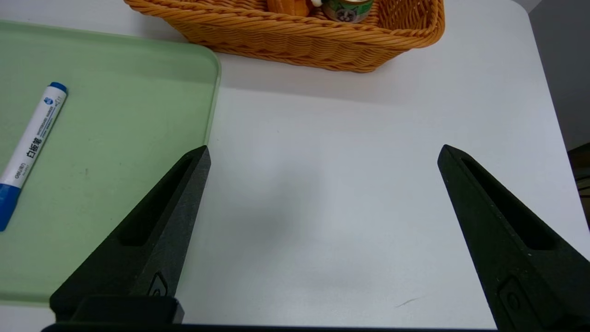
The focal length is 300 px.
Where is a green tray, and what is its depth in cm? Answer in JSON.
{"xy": [142, 82], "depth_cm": 32.0}
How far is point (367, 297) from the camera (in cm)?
26.6
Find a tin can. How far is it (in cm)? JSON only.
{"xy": [351, 14], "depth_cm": 34.0}
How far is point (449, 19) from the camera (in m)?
0.408
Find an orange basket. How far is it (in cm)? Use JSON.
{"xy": [232, 26], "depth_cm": 26.4}
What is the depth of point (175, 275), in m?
0.085
